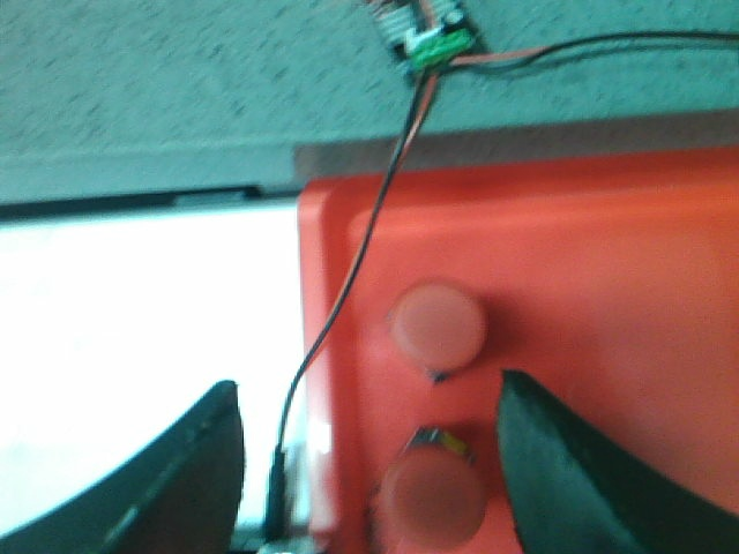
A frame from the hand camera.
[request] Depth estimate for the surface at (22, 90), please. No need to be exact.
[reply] Approximately 23cm
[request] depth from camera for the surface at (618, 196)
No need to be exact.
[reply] Approximately 30cm
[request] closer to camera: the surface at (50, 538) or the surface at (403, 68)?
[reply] The surface at (50, 538)
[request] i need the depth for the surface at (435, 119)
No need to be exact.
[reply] Approximately 22cm
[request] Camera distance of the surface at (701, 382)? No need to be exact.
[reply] Approximately 28cm
